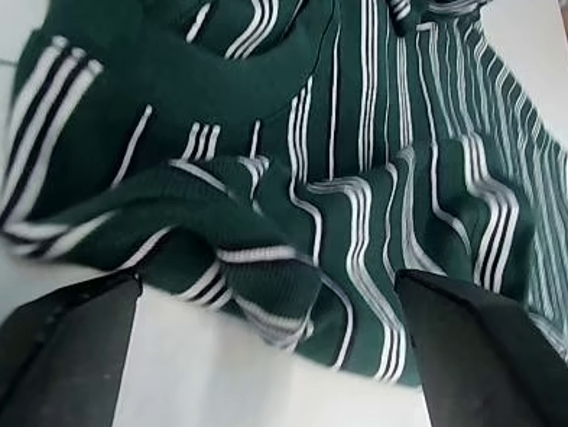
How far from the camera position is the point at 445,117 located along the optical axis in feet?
0.924

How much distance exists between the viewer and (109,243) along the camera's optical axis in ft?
0.294

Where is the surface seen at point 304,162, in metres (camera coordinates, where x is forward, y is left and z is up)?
(0.159, -0.007, 0.017)

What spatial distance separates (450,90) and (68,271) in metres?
0.272

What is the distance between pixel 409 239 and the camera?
0.195 m

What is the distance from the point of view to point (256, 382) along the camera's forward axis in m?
0.123

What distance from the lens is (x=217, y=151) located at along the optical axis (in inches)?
4.93

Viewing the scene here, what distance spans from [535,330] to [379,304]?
0.277 ft

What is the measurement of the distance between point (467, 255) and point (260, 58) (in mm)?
132

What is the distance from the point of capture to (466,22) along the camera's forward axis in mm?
350

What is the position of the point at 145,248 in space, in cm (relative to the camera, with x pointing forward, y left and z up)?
(9.2, 3.0, -0.7)

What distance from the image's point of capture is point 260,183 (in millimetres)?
134

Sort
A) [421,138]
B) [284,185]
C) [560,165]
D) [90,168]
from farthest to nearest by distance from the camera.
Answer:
[560,165], [421,138], [284,185], [90,168]

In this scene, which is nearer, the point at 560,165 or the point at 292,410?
the point at 292,410

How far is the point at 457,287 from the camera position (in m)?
0.080

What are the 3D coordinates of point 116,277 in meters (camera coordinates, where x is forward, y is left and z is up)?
(0.079, 0.031, -0.012)

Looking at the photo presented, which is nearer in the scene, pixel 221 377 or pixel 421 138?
pixel 221 377

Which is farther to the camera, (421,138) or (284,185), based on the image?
(421,138)

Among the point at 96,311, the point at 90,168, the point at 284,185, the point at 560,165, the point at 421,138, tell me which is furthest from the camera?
the point at 560,165

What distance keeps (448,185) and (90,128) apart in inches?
7.07

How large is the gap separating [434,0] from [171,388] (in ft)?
0.927

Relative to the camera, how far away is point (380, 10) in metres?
0.246

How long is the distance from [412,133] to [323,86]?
0.253 ft
